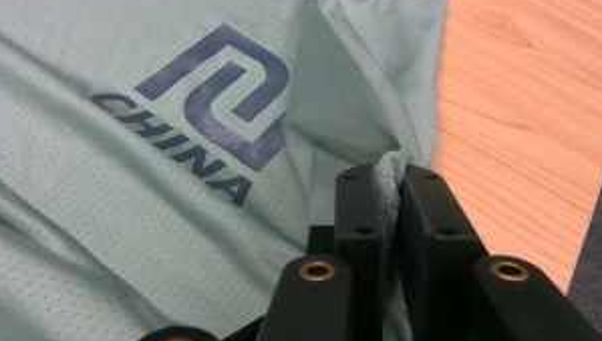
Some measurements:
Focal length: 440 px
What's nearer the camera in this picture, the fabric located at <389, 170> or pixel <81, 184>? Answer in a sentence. Of the fabric located at <389, 170> and pixel <81, 184>, the lower depth value goes to the fabric located at <389, 170>.
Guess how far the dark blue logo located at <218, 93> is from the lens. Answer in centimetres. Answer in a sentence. In camera coordinates, the dark blue logo located at <218, 93> has a depth of 19.7 centimetres.
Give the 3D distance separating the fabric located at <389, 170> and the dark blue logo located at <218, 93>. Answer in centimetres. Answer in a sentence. The segment joining the fabric located at <389, 170> and the dark blue logo located at <218, 93> has a length of 10.9 centimetres.
